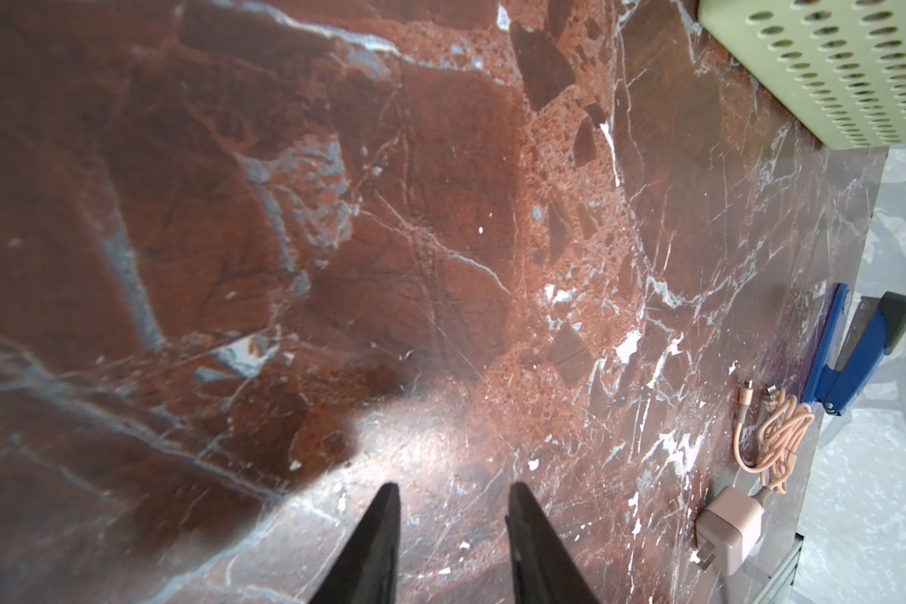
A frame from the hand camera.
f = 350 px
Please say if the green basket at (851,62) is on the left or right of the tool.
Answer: Right.
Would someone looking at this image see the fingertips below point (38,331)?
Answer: Yes.
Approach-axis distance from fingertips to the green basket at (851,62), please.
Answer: 154 millimeters.
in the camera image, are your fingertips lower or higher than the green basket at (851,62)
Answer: Lower.
